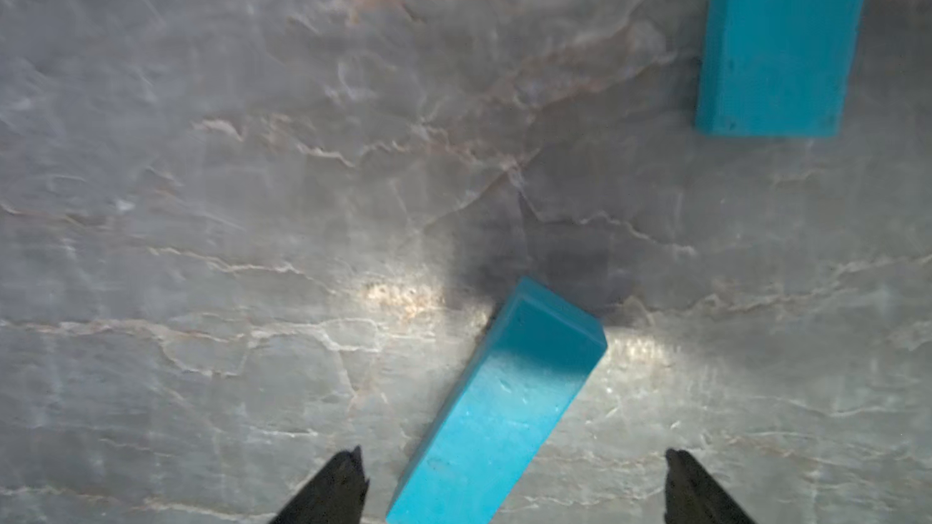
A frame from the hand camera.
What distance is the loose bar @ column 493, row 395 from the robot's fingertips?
~1.1 in

